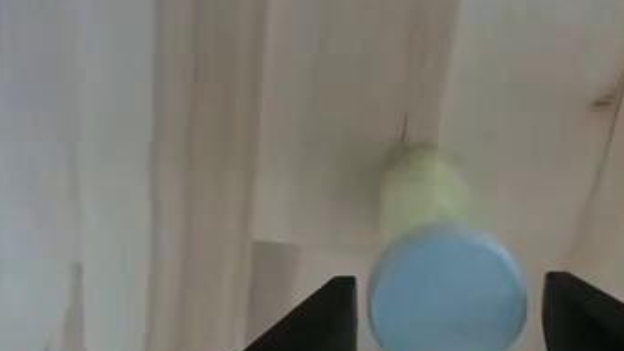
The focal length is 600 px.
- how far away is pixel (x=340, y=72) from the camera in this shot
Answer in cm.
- 14.2 centimeters
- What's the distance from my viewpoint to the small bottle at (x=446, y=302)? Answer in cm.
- 9.1 centimeters
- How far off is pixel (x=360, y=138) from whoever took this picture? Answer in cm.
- 14.6 centimeters
